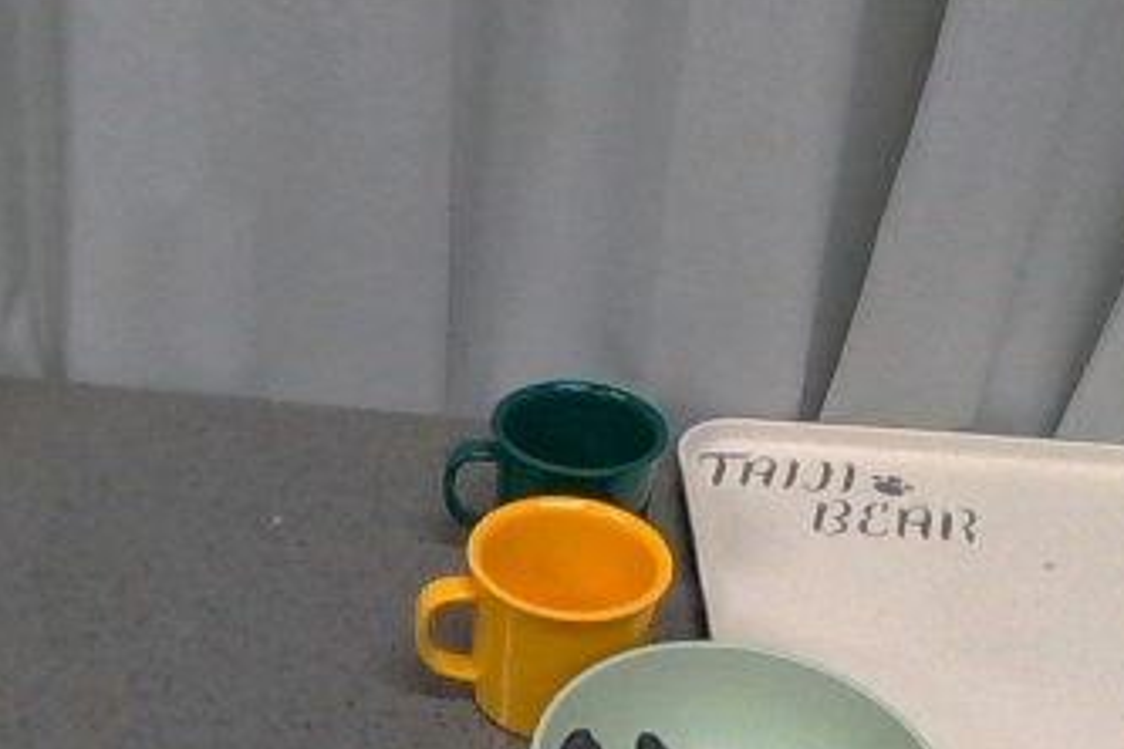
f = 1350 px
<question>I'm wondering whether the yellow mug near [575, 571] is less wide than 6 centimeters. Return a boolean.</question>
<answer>False</answer>
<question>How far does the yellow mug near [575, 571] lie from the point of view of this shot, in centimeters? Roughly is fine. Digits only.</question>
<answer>53</answer>
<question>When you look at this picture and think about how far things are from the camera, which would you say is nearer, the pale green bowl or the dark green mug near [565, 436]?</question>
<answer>pale green bowl</answer>
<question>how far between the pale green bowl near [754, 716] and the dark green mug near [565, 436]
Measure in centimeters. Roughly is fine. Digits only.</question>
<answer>18</answer>
